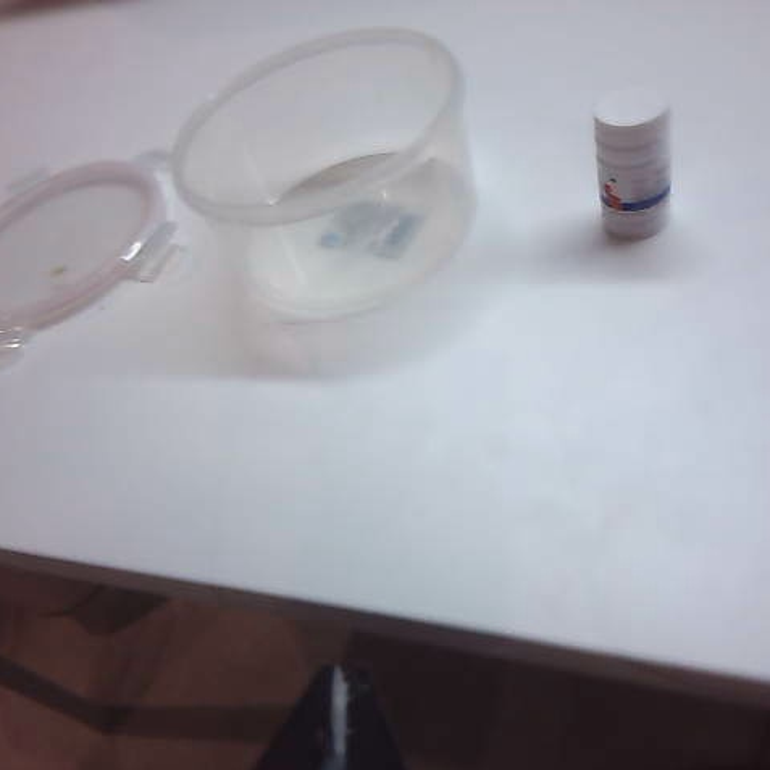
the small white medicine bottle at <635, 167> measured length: 6.8 cm
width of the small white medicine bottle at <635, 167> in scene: 3.2 cm
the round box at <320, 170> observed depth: 47.0 cm
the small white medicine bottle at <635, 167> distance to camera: 32.7 cm
